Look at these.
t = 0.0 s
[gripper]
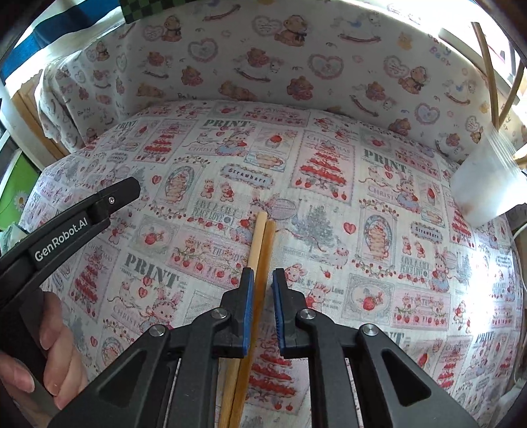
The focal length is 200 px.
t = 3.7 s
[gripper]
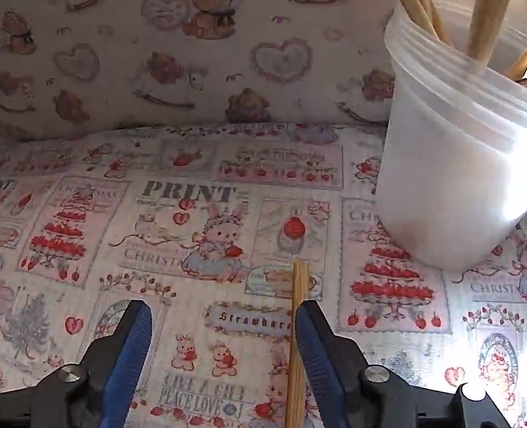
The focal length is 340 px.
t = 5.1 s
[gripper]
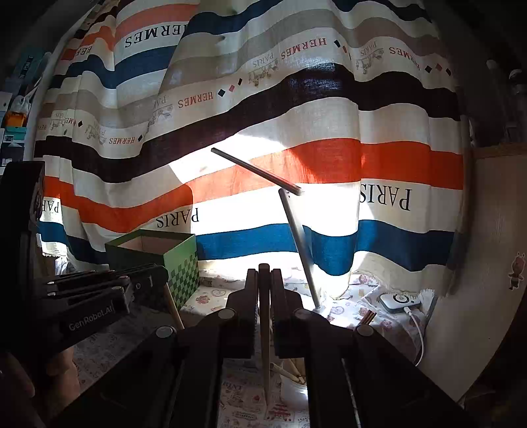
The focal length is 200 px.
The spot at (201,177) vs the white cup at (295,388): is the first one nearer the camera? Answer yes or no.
No.
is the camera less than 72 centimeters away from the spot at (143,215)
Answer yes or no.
Yes.
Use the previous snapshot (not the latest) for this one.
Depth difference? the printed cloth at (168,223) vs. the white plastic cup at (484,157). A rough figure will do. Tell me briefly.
Roughly 8 centimeters.
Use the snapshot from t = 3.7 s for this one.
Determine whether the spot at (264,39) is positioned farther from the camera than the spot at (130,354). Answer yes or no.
Yes.
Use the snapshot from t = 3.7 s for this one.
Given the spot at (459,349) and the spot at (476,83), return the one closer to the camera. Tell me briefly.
That's the spot at (476,83).
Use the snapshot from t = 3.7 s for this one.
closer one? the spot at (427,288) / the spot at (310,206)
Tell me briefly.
Closer: the spot at (427,288)
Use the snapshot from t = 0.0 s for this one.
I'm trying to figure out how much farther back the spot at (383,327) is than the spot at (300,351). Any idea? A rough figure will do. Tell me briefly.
I'd say 5 centimeters.
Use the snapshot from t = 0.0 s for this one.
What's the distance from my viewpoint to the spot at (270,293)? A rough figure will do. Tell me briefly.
I'd estimate 13 centimeters.
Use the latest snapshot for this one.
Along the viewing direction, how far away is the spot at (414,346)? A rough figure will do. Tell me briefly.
I'd estimate 27 centimeters.
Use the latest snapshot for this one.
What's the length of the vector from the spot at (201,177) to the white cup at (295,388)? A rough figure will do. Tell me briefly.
roughly 47 centimeters
